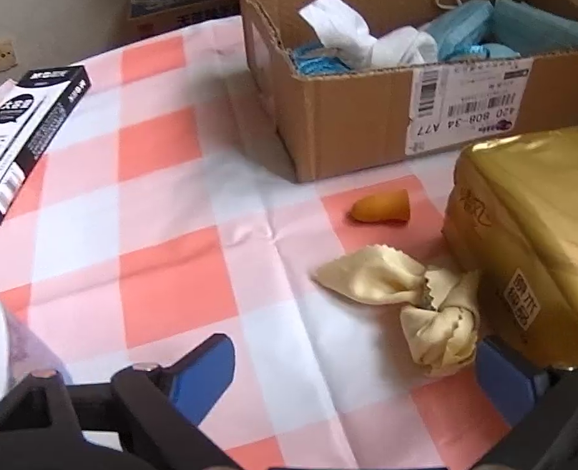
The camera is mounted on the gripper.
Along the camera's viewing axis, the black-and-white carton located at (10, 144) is 279 mm out.
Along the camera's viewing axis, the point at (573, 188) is 154 mm out.
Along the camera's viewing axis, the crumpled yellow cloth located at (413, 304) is 184 mm out.
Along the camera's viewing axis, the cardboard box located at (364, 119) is 223 mm out.
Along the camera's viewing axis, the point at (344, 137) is 229 mm out.
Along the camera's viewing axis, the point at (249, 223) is 239 mm out.
